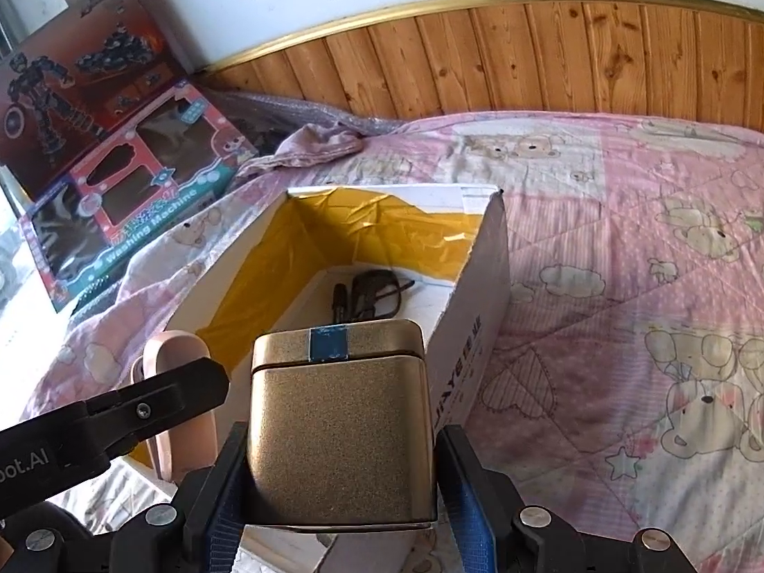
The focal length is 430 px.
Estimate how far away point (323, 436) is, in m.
0.10
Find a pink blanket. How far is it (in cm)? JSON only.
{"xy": [694, 365], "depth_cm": 26.9}
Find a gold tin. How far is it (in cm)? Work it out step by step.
Position in the image: (340, 406)
Opposite edges: (249, 430), (430, 422)
Apparent size = √((430 - 249)² + (430 - 422)²) = 181 px
Physical size ≈ 4.5 cm
Distance = focal length × physical size / apparent size = 430 × 4.5 / 181 = 10.7 cm
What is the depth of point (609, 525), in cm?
22.3
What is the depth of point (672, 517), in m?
0.20
